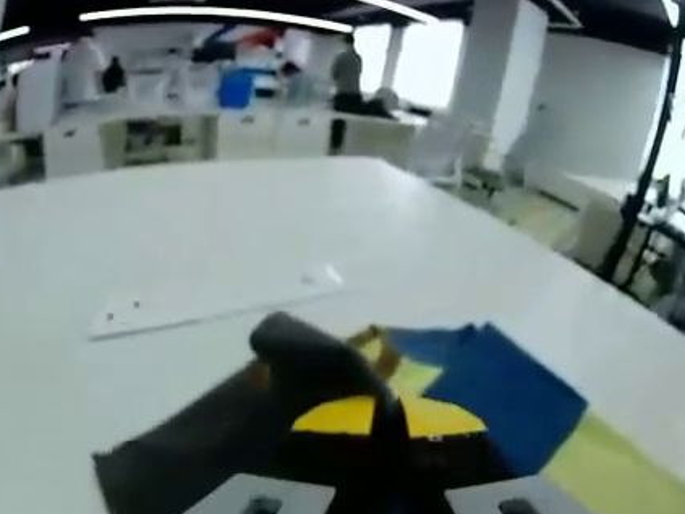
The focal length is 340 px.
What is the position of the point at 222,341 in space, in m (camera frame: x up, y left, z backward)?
(-0.077, 0.112, -0.299)

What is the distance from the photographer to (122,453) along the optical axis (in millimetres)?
174

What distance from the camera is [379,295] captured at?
0.40 metres

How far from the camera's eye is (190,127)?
3.87 m

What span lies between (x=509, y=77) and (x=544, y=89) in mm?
959

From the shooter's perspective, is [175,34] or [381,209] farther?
[175,34]

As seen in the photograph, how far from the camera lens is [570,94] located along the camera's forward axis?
11.552 ft

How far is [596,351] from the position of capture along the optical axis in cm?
32.3

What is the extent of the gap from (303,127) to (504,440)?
227.6cm

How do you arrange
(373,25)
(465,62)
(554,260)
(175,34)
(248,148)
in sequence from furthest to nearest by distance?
(373,25)
(175,34)
(465,62)
(248,148)
(554,260)

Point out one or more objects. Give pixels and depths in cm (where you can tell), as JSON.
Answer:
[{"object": "sleeve", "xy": [302, 346], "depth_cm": 14.0}, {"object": "thin white strip", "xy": [209, 300], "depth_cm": 34.7}, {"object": "dark stand", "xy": [633, 209], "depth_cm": 57.5}, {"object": "sheet", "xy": [633, 495], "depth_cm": 15.1}, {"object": "white table", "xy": [51, 341]}]

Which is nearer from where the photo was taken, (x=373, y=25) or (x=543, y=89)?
(x=543, y=89)

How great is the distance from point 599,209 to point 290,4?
251.01 inches

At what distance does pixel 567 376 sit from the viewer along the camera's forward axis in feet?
0.94

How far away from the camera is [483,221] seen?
67.0 centimetres

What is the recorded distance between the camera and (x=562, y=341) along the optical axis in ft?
1.12

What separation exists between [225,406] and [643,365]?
47.0cm

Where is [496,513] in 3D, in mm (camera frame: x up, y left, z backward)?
(-48, -27, -46)
